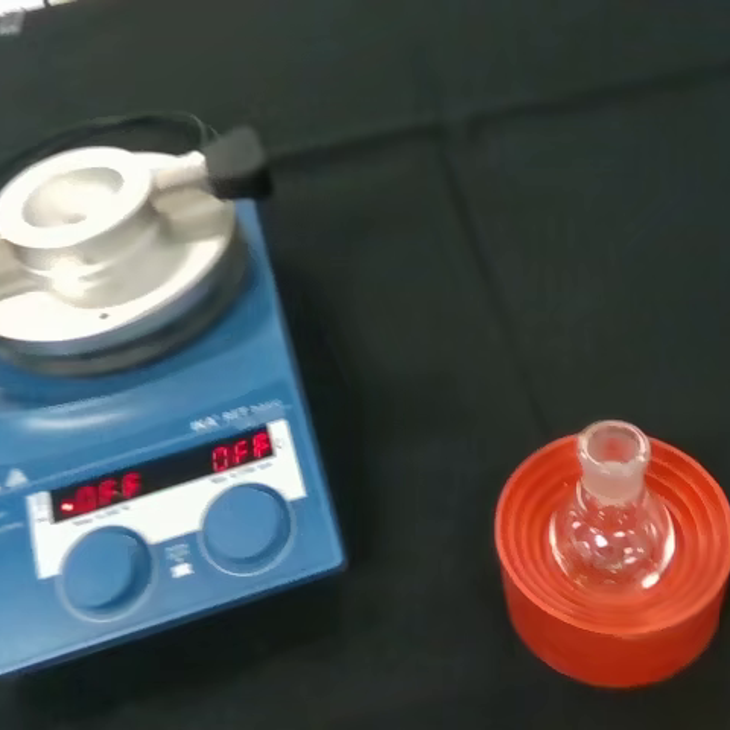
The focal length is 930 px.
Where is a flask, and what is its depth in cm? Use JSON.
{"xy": [612, 525], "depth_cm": 36.1}
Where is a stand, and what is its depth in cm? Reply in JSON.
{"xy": [615, 593], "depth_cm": 37.1}
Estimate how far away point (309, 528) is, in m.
0.413
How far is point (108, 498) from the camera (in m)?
0.421
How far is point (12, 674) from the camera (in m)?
0.393
